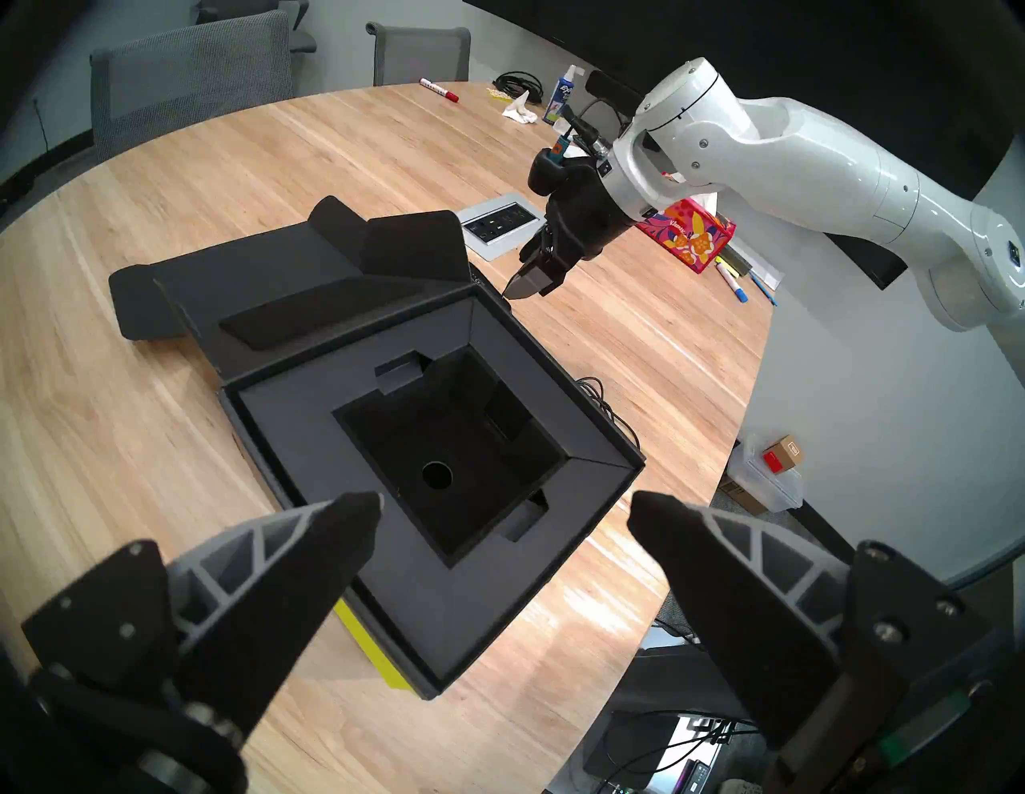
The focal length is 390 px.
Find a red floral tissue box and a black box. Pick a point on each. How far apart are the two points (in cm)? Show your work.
Red floral tissue box: at (688, 230), depth: about 87.0 cm
Black box: at (389, 376), depth: about 28.5 cm
Difference in the image plane: about 62.8 cm
Depth difference = 87.0 - 28.5 = 58.5 cm
Total distance = sqrt(difference in the image plane^2 + depth difference^2) = sqrt(62.8^2 + 58.5^2) = 85.8 cm
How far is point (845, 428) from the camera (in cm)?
133.9
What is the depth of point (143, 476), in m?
0.290
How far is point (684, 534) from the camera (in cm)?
8.5
